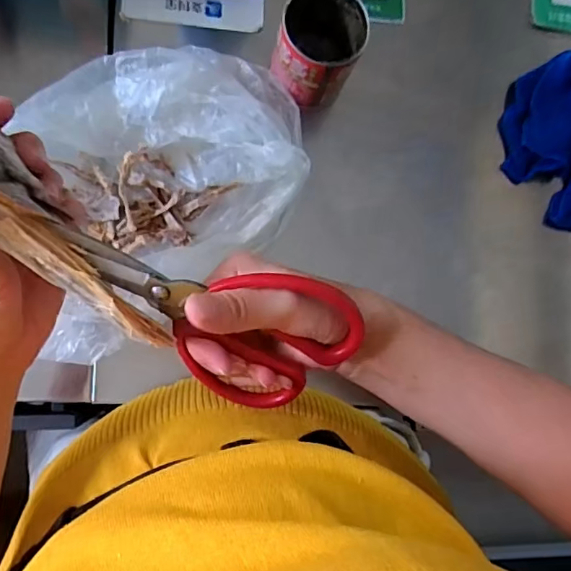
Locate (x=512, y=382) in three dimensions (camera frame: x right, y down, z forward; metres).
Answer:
(0.131, 0.057, 0.298)

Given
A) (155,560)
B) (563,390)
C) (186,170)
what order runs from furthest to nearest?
1. (186,170)
2. (563,390)
3. (155,560)

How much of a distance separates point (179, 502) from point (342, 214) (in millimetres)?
284

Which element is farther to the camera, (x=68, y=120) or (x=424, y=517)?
(x=68, y=120)

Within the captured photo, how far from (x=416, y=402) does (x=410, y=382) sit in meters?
0.01

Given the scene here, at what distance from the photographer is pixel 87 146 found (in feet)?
1.19

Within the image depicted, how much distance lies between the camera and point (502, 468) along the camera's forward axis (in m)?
0.30

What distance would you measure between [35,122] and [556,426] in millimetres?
376

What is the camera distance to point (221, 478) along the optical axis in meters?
0.25

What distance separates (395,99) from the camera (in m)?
0.45

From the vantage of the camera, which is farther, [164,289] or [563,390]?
[563,390]

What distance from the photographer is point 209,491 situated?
0.783 ft

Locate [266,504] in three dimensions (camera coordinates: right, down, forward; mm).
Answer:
(-9, 100, 231)

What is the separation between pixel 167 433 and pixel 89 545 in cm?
8.5

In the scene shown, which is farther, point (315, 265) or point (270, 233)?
point (315, 265)

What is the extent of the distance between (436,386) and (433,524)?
0.08 metres

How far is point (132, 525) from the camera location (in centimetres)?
22.6

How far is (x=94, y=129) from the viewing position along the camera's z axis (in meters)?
0.36

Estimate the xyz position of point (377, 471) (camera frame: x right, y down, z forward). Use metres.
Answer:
(0.048, 0.097, 0.265)

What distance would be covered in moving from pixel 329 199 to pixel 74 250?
0.844 feet

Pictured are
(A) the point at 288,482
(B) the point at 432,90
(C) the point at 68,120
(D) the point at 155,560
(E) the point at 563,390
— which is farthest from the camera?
(B) the point at 432,90

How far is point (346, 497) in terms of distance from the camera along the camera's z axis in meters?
0.25

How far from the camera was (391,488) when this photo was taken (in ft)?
0.86
